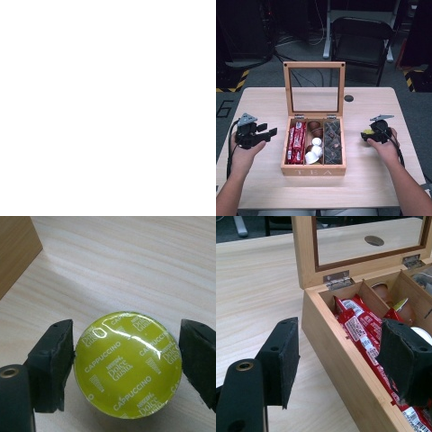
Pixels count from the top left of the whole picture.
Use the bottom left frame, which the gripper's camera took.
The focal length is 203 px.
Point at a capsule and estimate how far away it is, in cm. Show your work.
Position in the image: (128, 363)
Edge pixels: (74, 365), (181, 365)
Size in the image = 181 - 74 = 107 px
Physical size: about 4.4 cm
Distance from the camera = focal length * physical size / size in the image = 203 * 4.4 / 107 = 8.3 cm
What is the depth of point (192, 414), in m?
0.120
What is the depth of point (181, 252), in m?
0.173
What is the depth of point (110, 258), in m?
0.172
